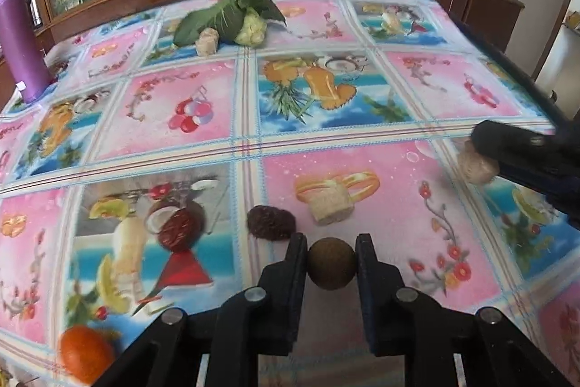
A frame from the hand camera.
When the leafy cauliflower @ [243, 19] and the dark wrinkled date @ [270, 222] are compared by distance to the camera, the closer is the dark wrinkled date.
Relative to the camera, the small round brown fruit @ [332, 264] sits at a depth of 10.8 centimeters.
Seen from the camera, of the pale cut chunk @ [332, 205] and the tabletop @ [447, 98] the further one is the tabletop.
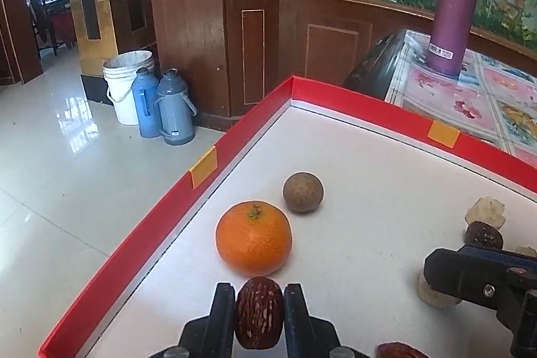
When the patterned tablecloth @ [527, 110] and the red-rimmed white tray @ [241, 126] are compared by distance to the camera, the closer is the red-rimmed white tray.
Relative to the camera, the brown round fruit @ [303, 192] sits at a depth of 17.0 centimeters.
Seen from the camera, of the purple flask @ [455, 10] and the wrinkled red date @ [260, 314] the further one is the purple flask.
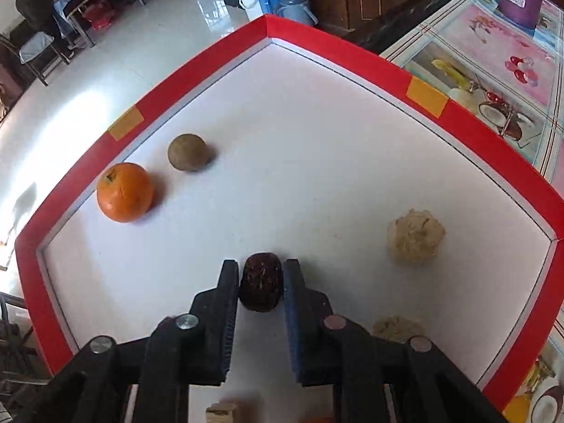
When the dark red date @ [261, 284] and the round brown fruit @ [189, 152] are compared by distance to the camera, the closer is the dark red date.
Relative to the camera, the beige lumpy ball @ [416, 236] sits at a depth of 10.4 centimeters.
